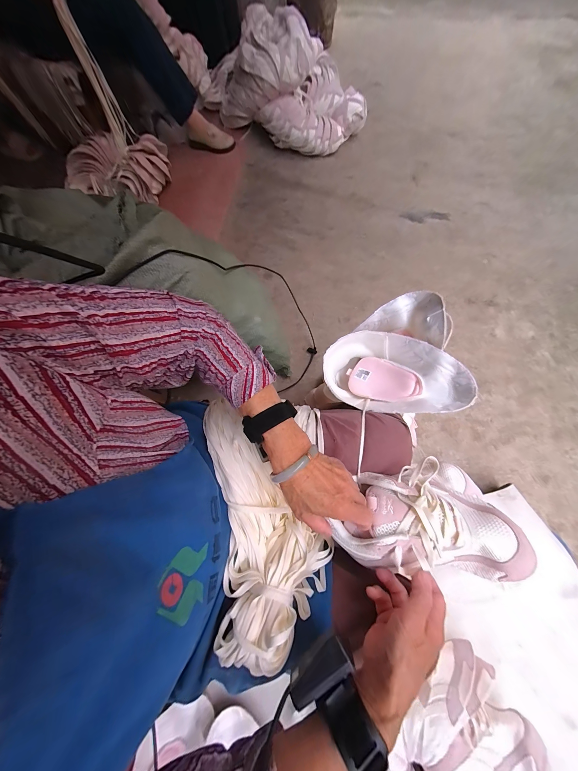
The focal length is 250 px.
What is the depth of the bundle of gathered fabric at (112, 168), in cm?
108.1
